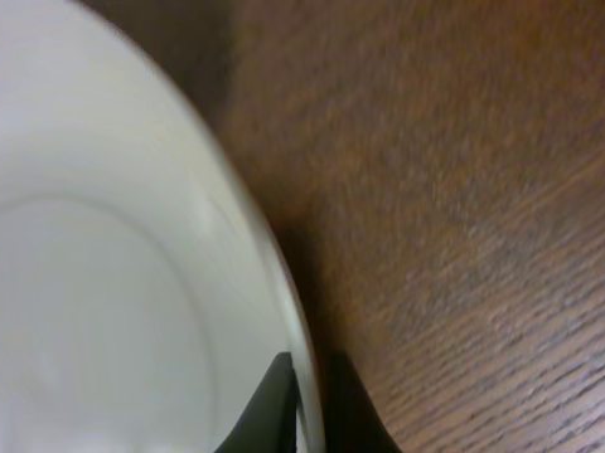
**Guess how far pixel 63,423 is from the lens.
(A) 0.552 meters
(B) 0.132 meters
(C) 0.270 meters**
B

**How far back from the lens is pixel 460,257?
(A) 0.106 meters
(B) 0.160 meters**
A

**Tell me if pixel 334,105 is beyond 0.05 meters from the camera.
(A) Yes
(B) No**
A

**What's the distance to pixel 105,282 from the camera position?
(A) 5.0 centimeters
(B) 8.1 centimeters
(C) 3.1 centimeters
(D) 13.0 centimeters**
D

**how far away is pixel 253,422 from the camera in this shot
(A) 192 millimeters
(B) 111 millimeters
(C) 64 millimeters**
C

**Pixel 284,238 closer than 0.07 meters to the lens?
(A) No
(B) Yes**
A

